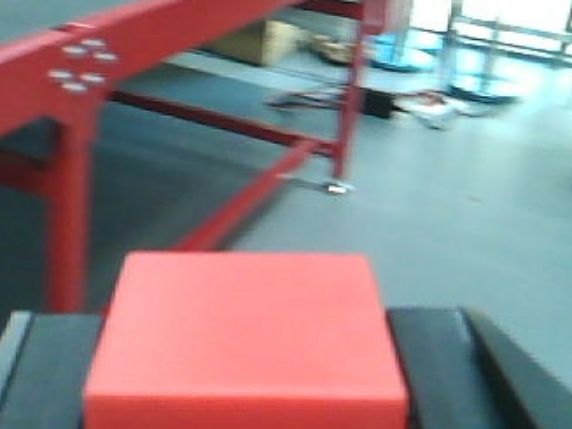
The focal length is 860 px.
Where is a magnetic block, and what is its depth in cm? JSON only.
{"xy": [245, 396], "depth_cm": 9.2}
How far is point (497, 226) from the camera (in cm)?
264.2
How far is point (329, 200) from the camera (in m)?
2.708
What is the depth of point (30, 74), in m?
0.996
